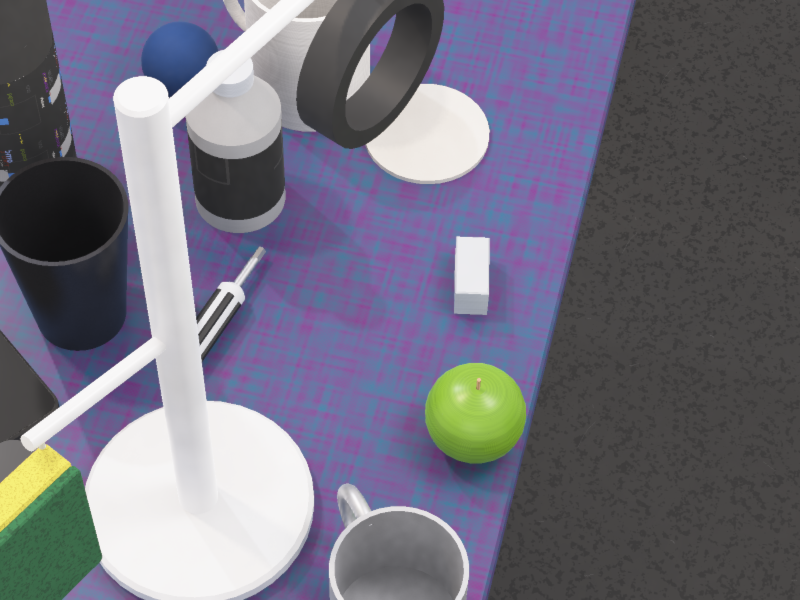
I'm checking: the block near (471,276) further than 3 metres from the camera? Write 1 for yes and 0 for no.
0
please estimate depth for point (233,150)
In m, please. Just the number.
1.22
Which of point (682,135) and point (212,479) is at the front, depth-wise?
point (212,479)
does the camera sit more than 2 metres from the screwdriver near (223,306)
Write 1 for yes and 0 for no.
0
